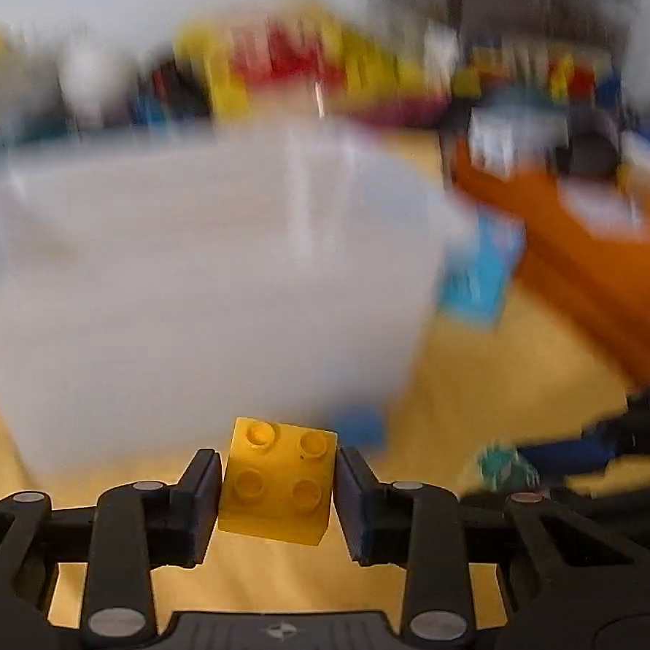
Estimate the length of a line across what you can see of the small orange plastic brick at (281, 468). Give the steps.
Real size ≈ 3.2 cm
Edge pixels: (269, 538), (289, 425)
Size in the image = √((289 - 269)² + (538 - 425)²) = 115 px
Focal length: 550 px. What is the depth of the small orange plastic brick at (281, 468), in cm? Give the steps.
Depth = focal length · real size / size in the image = 550 · 3.2 / 115 = 15.3 cm
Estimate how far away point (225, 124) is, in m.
0.506
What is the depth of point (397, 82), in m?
0.527
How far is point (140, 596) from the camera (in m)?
0.066
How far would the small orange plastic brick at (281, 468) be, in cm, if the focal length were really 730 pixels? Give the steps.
Depth = focal length · real size / size in the image = 730 · 3.2 / 115 = 20.3 cm
